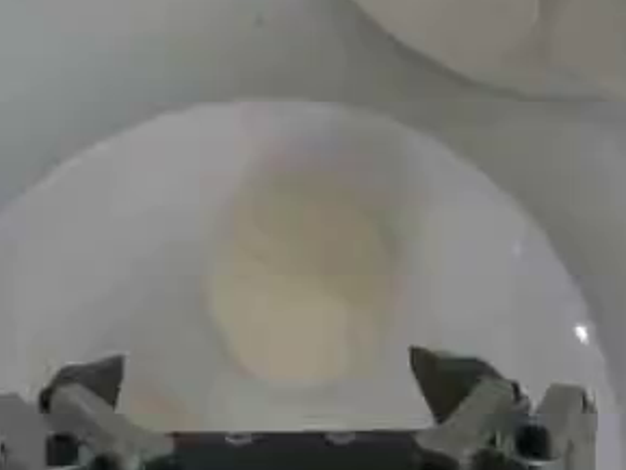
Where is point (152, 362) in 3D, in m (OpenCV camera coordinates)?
(-0.065, 0.052, 0.284)

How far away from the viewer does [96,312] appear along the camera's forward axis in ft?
0.91

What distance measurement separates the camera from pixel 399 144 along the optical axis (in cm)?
30.0

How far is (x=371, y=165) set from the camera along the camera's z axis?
11.85 inches

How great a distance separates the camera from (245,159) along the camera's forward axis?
28.6 cm

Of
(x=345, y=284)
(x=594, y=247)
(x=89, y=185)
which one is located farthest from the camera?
(x=594, y=247)

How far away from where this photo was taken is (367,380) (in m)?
0.31

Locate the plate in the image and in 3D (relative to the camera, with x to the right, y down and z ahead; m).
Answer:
[61, 256], at (-0.098, 0.008, 0.266)

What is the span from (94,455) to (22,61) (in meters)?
0.20

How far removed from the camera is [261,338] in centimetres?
29.9

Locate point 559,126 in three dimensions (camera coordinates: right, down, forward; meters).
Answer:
(0.120, -0.053, 0.357)

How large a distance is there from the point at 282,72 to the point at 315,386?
0.14m

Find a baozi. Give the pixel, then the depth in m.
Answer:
[300,286], 0.303 m

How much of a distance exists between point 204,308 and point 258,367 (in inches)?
1.34

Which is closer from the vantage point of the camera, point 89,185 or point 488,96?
point 89,185

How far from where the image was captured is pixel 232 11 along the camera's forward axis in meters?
0.30

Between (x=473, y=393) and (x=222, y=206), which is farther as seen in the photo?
(x=222, y=206)

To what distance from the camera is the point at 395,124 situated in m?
0.30

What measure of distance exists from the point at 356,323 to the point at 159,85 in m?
0.13
